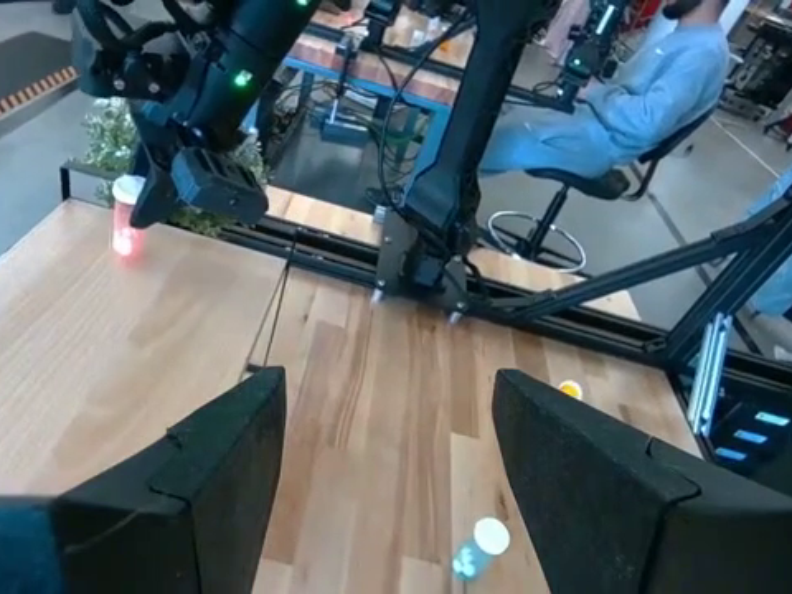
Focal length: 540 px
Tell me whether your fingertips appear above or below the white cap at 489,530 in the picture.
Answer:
above
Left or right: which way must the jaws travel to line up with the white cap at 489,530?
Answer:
right
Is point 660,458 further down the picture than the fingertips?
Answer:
yes
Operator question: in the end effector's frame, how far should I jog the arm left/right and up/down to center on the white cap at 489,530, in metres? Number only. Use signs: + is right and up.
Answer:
(0.096, -0.254)
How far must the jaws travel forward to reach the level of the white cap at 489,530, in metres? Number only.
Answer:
0.232
